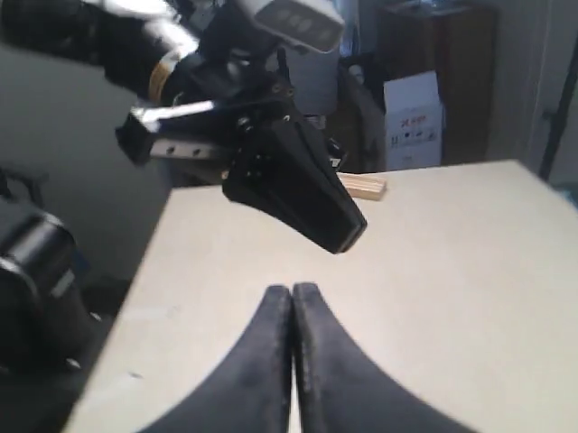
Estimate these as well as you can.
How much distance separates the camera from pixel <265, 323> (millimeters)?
94 mm
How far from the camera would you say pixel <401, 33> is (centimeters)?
166.0 cm
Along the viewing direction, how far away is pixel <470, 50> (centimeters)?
153.5 cm
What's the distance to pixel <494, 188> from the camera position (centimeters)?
84.4 cm
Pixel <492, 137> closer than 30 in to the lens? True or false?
false
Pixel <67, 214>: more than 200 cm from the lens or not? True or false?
false
